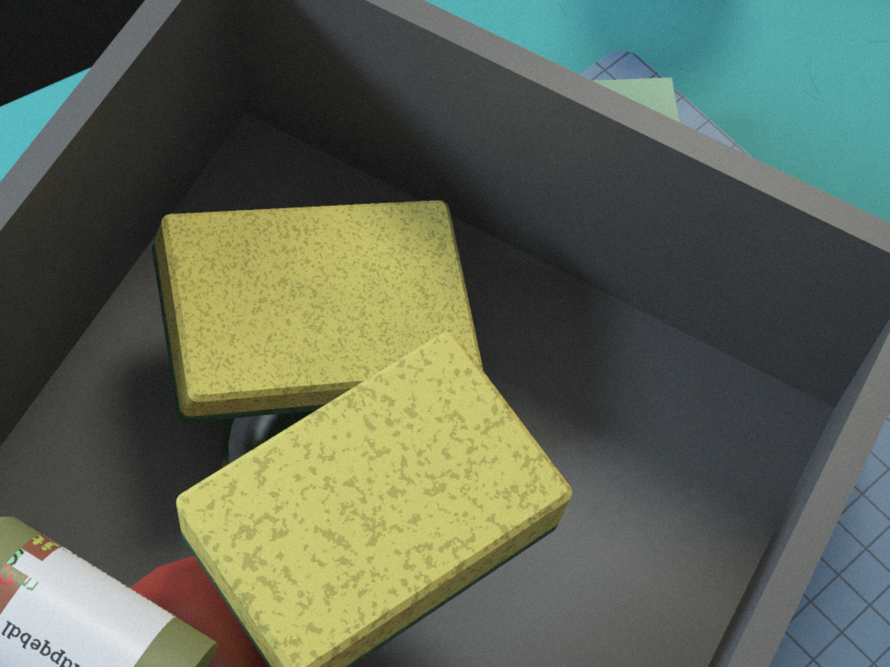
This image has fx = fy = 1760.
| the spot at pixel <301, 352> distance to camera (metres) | 0.647 |
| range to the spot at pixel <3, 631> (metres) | 0.517 |
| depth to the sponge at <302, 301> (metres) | 0.655 |
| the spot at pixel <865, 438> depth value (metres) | 0.577 |
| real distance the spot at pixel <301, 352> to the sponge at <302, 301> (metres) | 0.020 |
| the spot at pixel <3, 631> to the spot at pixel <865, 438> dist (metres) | 0.279 |
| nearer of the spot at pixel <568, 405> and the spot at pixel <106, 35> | spot at pixel <568, 405> |
